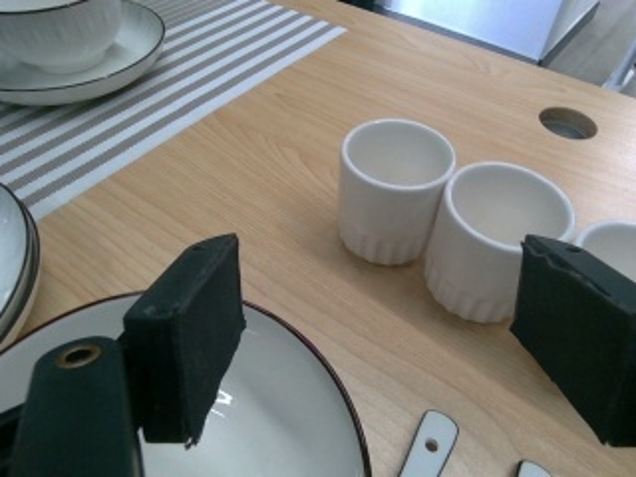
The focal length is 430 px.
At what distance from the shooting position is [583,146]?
0.347 m

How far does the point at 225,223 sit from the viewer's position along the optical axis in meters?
0.288

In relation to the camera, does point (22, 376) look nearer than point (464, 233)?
Yes

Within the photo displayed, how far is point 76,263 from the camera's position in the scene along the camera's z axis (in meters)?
0.267

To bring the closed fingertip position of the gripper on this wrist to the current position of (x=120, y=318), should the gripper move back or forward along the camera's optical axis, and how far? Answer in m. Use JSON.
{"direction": "forward", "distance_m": 0.024}

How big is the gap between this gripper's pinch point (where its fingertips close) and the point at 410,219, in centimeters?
12.3

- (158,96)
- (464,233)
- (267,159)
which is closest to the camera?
(464,233)

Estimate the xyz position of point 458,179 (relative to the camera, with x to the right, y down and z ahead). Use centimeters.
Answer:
(7.2, -3.0, 21.7)

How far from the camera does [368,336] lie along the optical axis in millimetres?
234

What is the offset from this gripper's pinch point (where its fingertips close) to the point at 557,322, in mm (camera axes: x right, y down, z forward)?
(32, 10, -30)

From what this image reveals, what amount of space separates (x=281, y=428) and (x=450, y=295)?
0.119 metres

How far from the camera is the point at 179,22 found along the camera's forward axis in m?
0.483

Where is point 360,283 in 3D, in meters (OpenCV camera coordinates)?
(0.026, 0.027, 0.258)

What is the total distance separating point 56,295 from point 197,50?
0.961 ft

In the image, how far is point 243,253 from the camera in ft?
0.895

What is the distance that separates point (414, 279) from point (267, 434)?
0.443 ft

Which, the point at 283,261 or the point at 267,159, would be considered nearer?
the point at 283,261

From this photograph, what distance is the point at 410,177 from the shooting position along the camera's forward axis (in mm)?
266

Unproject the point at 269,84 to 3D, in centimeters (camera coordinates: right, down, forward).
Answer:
(-4.4, -14.3, 40.2)

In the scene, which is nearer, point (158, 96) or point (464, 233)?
point (464, 233)

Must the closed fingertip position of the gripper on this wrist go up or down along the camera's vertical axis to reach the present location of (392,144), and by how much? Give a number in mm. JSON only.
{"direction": "up", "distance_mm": 63}

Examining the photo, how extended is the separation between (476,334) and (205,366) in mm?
194

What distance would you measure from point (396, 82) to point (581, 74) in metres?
1.642

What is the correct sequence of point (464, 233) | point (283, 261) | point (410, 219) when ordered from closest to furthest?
point (464, 233)
point (410, 219)
point (283, 261)

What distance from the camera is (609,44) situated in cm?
180.8

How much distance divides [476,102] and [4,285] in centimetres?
37.7

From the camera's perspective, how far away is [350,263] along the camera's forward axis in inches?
10.52
